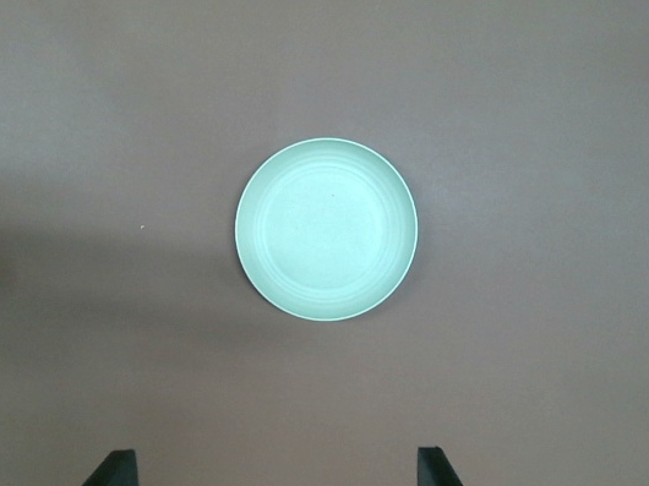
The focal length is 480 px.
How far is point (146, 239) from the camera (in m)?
0.62
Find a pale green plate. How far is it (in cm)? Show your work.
Location: (326, 220)
Opposite edges: (326, 138), (326, 320)
Size in the image = 320 - 138 = 182 px
Physical size ≈ 22.5 cm
Distance = focal length · physical size / size in the image = 480 · 22.5 / 182 = 59.3 cm
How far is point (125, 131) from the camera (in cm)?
59.7
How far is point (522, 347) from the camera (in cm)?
62.3
